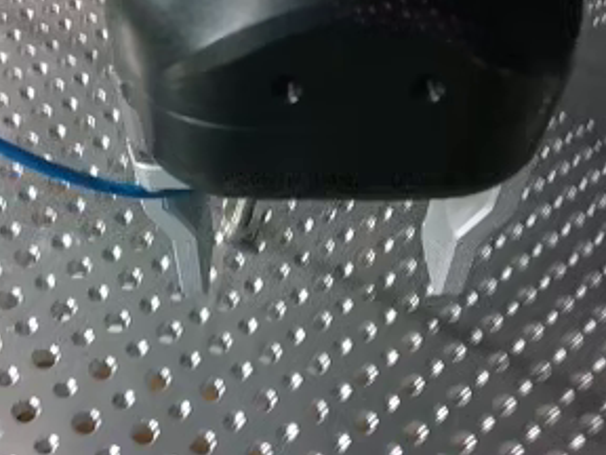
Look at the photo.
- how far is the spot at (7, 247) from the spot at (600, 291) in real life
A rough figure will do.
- approx 27 cm
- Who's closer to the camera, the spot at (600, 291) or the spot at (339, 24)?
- The spot at (339, 24), I think.
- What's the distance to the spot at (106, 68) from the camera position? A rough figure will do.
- It's about 32 cm away.
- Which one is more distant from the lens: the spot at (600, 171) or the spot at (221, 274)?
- The spot at (600, 171), I'd say.
